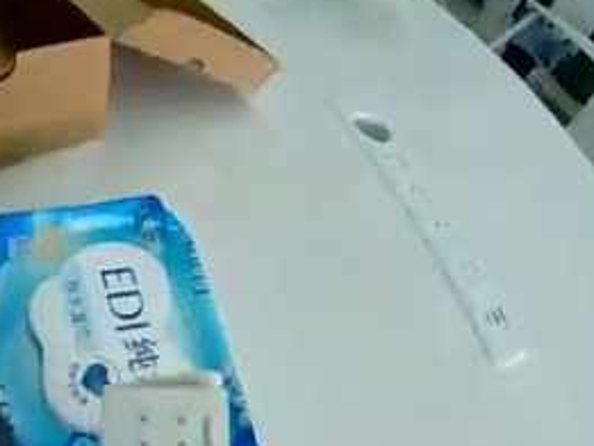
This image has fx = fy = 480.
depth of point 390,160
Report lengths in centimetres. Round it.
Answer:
46
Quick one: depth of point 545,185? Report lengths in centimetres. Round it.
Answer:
61
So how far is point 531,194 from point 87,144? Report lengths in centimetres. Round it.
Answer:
51
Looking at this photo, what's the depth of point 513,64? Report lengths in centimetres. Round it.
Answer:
347
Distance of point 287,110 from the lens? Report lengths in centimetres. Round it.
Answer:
45
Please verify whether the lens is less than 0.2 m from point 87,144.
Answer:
no
